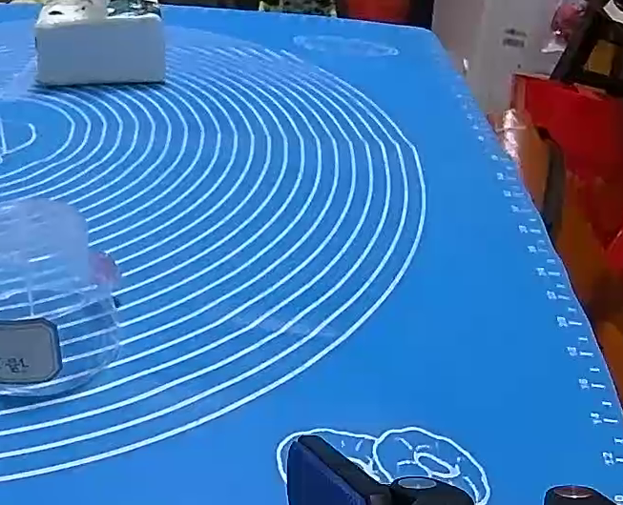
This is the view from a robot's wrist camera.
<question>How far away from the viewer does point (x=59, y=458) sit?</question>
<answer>about 20.6 centimetres</answer>
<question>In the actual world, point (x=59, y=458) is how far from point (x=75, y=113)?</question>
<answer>about 28.4 centimetres</answer>
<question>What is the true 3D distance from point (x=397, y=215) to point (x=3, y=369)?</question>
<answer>about 21.0 centimetres</answer>
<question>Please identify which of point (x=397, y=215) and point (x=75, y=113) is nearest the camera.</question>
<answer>point (x=397, y=215)</answer>
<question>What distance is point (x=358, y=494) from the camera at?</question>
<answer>about 10.9 centimetres</answer>
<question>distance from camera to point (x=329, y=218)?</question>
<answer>about 35.2 centimetres</answer>
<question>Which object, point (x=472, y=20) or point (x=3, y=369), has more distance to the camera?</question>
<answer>point (x=472, y=20)</answer>
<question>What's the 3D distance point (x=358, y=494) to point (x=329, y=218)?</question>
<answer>about 24.9 centimetres</answer>
